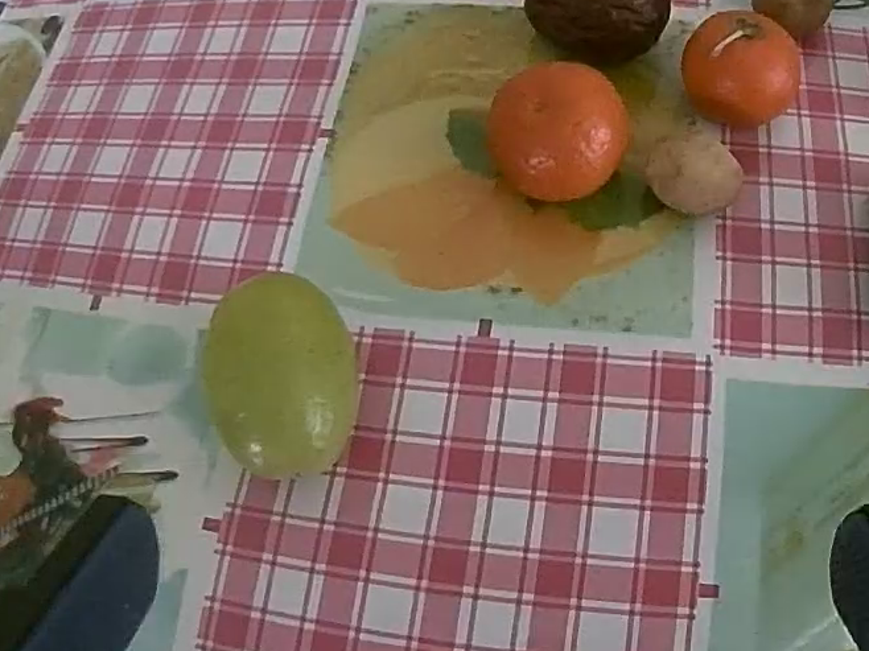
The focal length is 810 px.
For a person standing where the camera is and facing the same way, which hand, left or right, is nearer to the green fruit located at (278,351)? left
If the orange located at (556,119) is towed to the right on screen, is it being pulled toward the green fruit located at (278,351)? no
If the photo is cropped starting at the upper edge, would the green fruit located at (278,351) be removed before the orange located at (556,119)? no
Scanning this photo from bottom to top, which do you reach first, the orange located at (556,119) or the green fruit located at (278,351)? the green fruit
